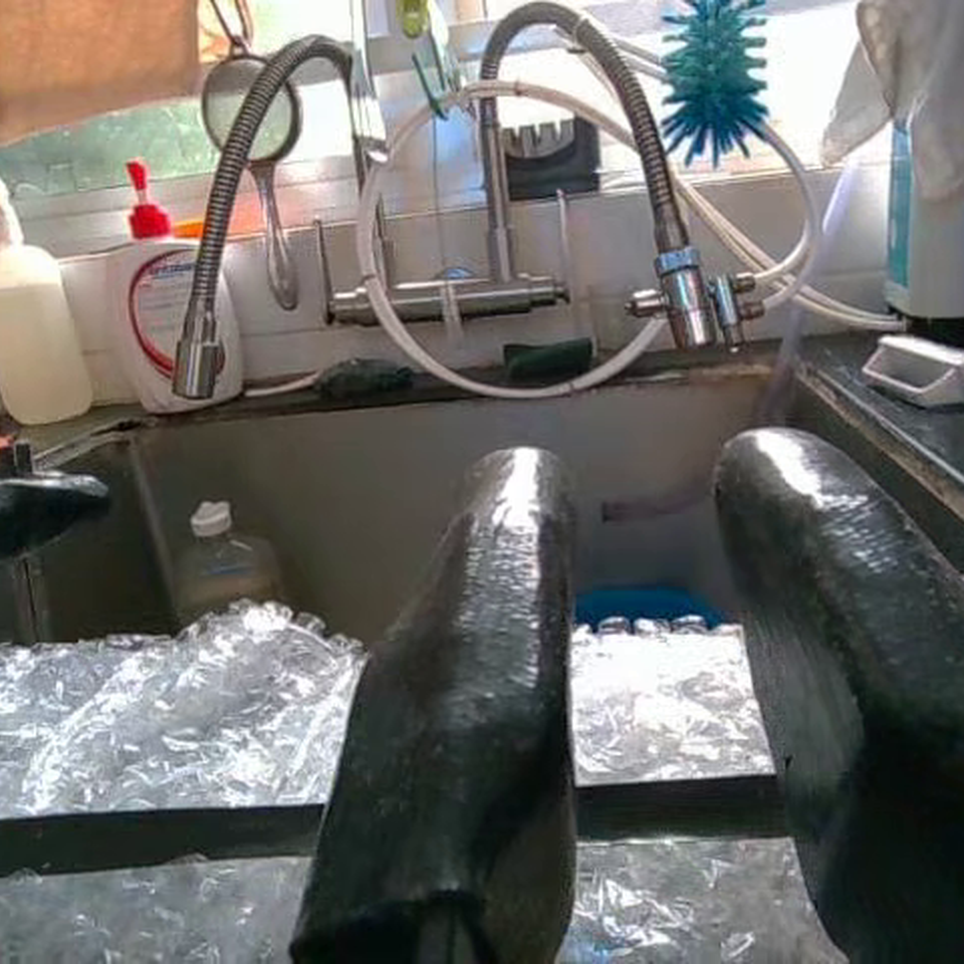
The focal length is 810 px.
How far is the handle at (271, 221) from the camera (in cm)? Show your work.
Real span ≈ 11.6 cm
Edges: (260, 164), (289, 310)
Span in pixels = √((289 − 260)² + (310 − 164)²) = 149 px
Distance = focal length × real span / span in pixels = 810 × 11.6 / 149 = 63.1 cm
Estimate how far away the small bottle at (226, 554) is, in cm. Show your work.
Real span ≈ 6.9 cm
Edges: (178, 567), (269, 544)
Span in pixels = √((269 − 178)² + (567 − 544)²) = 94 px
Distance = focal length × real span / span in pixels = 810 × 6.9 / 94 = 59.5 cm
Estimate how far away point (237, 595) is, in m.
0.601
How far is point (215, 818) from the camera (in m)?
0.150
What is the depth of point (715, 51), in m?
0.416
